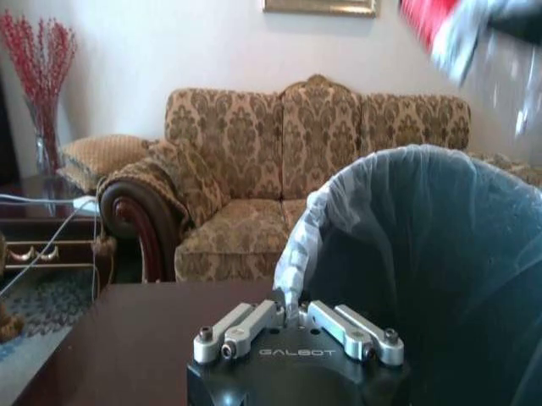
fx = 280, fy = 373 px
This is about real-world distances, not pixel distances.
Q1. Distance, pixel 107,271 to pixel 91,68? Answer in a sentence.
A1. Pixel 107,271 and pixel 91,68 sit about 1.23 m from each other.

Q2. Distance, pixel 280,88 to pixel 392,117? Answer in a sentence.
A2. Pixel 280,88 and pixel 392,117 sit about 0.81 m from each other.

Q3. Distance, pixel 17,365 to pixel 42,84? Answer in a sentence.
A3. Pixel 17,365 and pixel 42,84 sit about 1.31 m from each other.

Q4. Give me the depth of pixel 380,48. Answer in a sentence.
A4. From where the picture was taken, pixel 380,48 is about 2.07 m away.

Q5. what depth is pixel 392,117 at
Answer in a sentence.
A5. The range from the camera to pixel 392,117 is 1.84 m.

Q6. How far does pixel 17,365 lie from the point of view of this shot? Answer in a sentence.
A6. The camera is separated from pixel 17,365 by 1.22 m.

